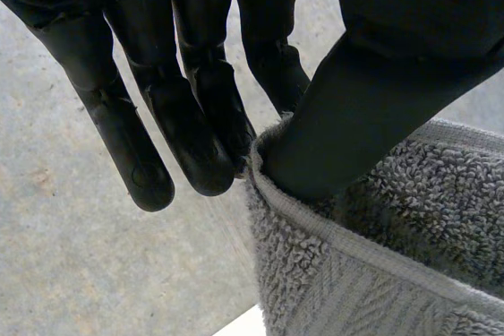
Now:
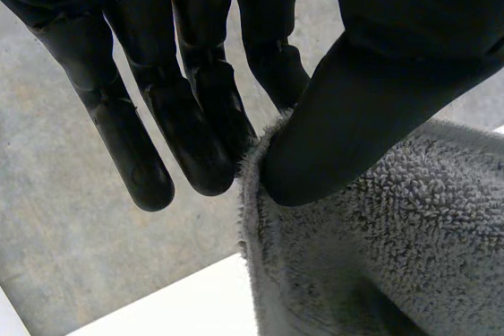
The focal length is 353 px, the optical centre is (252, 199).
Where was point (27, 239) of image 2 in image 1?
out of view
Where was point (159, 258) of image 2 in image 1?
out of view
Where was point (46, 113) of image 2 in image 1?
out of view
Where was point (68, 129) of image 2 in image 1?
[2, 247]
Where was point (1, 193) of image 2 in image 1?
out of view
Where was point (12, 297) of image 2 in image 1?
out of view
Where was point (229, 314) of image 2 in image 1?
out of view
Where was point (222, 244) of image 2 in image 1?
out of view
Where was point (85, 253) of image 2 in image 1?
out of view
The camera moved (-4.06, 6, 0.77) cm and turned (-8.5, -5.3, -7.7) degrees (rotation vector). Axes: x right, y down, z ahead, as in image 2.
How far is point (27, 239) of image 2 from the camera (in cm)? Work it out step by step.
Match in image 1: out of view, so can't triangulate
Depth ~ 61.0 cm
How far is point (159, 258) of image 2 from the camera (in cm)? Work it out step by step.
Match in image 1: out of view, so can't triangulate
Depth ~ 67.2 cm
